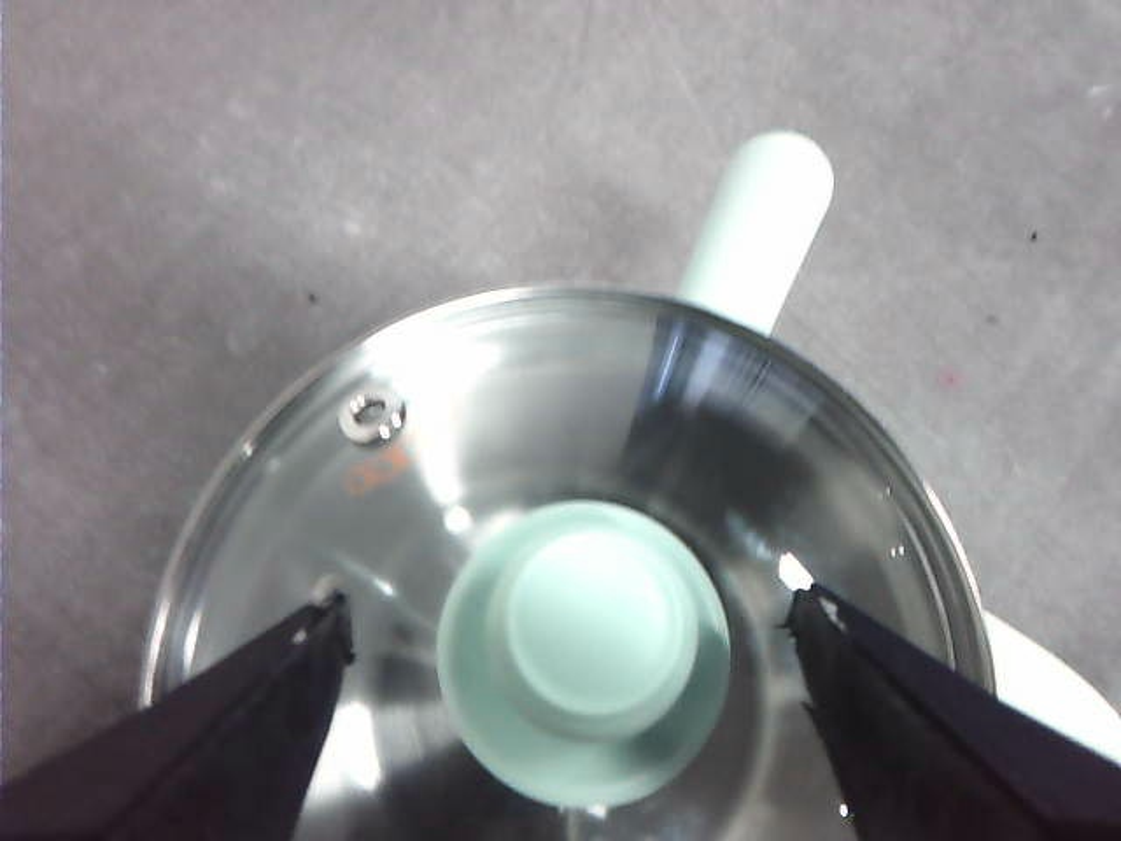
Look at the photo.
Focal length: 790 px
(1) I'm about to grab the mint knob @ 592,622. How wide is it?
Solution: About 4.8 cm across.
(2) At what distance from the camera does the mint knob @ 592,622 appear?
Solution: Depth: 11.3 cm.
